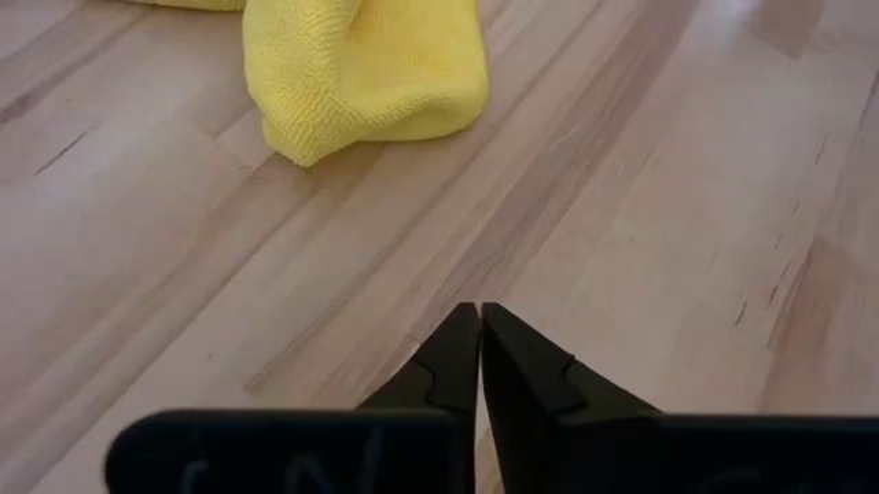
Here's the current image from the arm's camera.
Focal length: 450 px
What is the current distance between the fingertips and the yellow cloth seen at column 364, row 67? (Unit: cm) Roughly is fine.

12

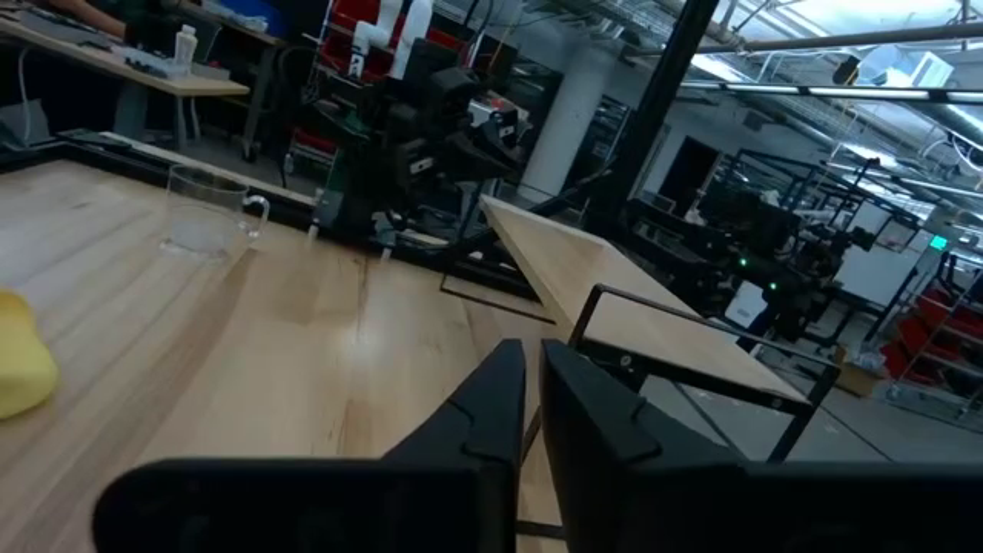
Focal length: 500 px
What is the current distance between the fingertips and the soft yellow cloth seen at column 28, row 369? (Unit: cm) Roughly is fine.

31

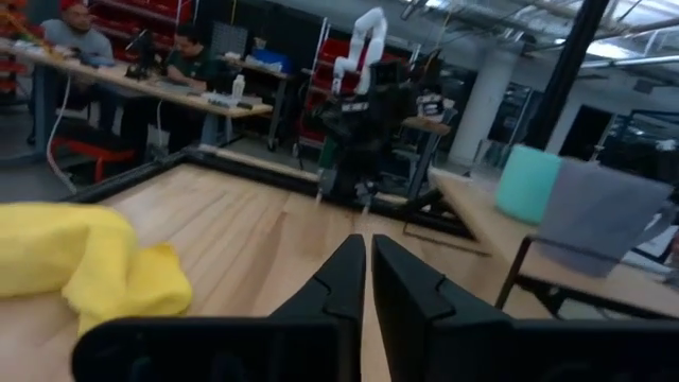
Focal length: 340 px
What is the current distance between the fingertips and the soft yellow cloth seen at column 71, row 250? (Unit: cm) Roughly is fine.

35

